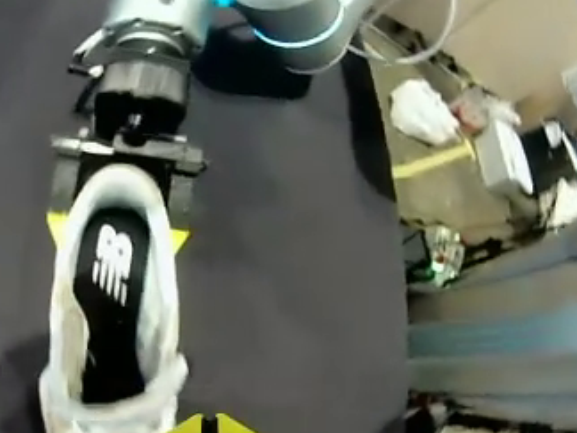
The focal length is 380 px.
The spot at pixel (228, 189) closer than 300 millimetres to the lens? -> no
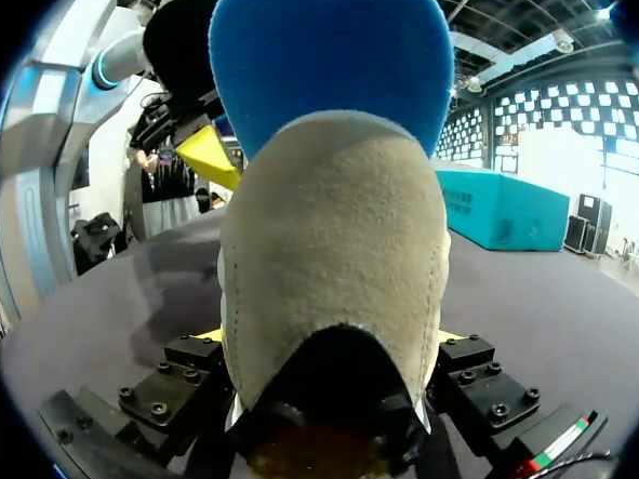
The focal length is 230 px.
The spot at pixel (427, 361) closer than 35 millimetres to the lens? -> no
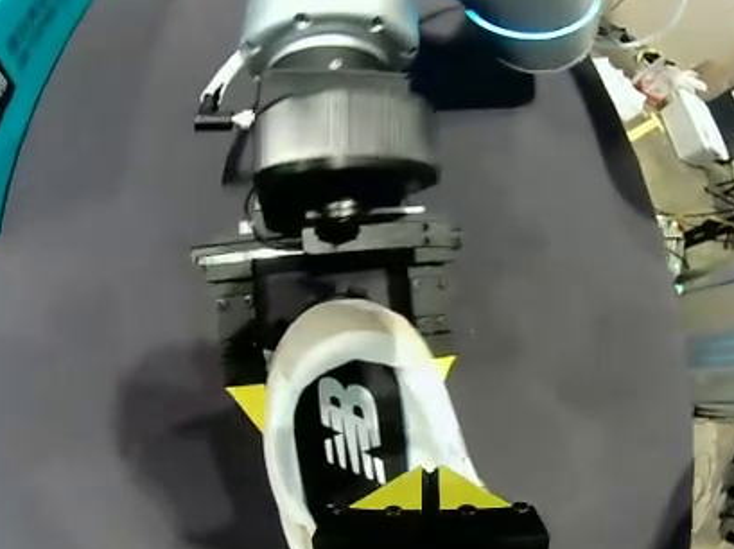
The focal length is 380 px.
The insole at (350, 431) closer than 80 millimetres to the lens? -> no
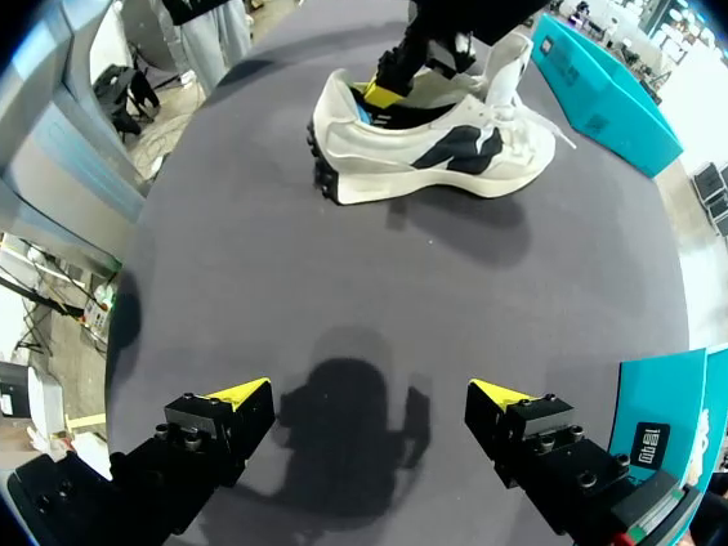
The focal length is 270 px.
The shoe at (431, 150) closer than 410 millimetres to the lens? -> yes
